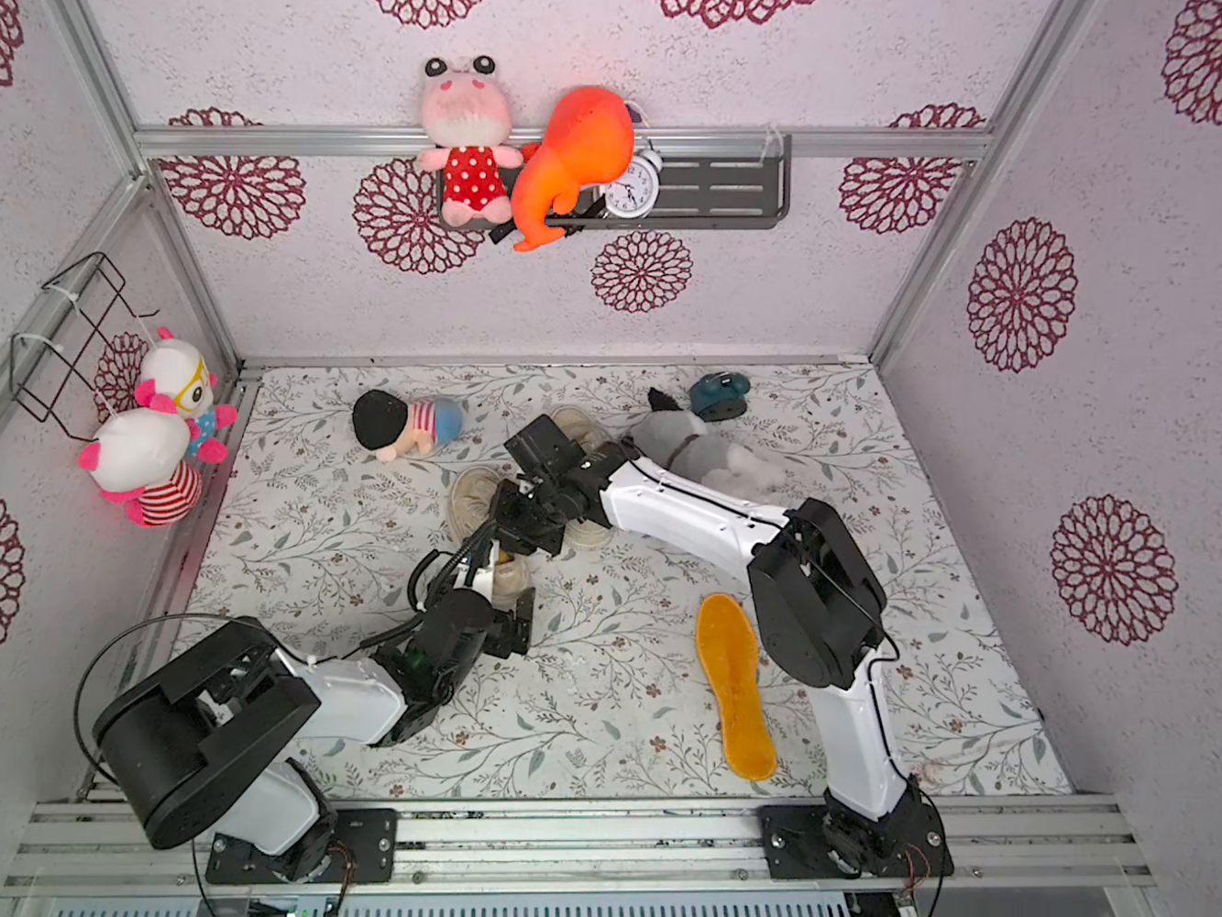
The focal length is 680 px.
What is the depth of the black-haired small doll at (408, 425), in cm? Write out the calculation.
Edges: (352, 425), (464, 425)
True size ≈ 17.3 cm
Size in the image = 464 − 352 = 112 px
Distance = focal length × true size / size in the image = 680 × 17.3 / 112 = 105.0 cm
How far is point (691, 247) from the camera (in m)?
1.11
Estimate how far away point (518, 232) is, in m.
0.90
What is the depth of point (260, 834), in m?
0.59
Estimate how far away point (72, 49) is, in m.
0.83
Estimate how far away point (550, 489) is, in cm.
77.8
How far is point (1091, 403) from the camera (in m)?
0.82
